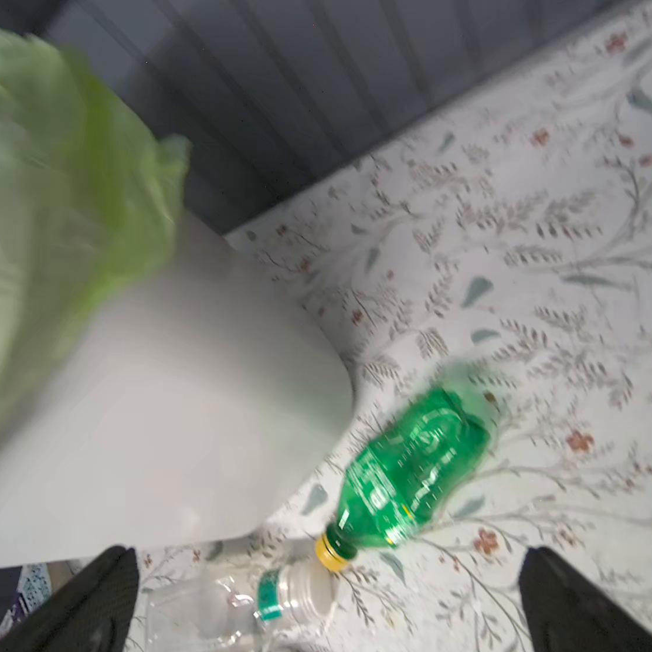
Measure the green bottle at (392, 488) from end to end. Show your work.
Actual size ≈ 17.1 cm
Endpoints: (326, 566), (474, 394)
Size in the image = √((474 - 326)² + (566 - 394)²) = 227 px
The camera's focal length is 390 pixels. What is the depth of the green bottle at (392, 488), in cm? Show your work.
Distance = focal length · actual size / size in the image = 390 · 17.1 / 227 = 29.4 cm
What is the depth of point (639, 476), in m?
0.240
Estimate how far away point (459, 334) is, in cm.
33.4
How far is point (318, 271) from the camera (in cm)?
45.2
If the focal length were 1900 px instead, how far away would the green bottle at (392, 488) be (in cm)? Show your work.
Distance = focal length · actual size / size in the image = 1900 · 17.1 / 227 = 143.1 cm
